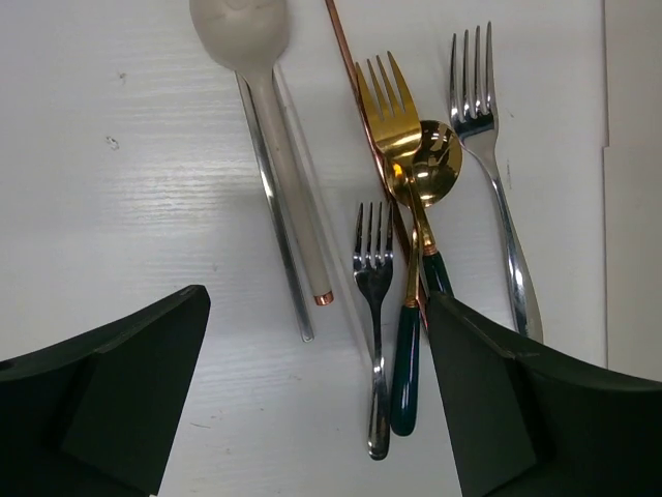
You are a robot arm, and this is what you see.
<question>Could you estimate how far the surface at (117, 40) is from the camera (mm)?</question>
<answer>198 millimeters</answer>
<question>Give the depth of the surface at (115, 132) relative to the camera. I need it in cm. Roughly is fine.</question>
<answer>21 centimeters</answer>
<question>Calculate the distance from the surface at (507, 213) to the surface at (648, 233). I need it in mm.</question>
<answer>69 millimeters</answer>
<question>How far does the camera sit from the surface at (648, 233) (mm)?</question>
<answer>209 millimeters</answer>
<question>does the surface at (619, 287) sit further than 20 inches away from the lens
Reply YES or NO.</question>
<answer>NO</answer>
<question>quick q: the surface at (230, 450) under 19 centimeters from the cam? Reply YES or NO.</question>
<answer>NO</answer>
